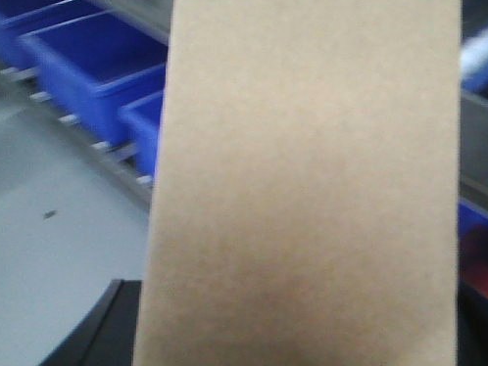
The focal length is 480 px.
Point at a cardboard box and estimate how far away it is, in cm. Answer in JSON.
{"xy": [307, 155], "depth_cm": 8.5}
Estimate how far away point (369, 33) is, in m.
0.089
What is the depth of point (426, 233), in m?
0.085
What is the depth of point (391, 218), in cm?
8.4
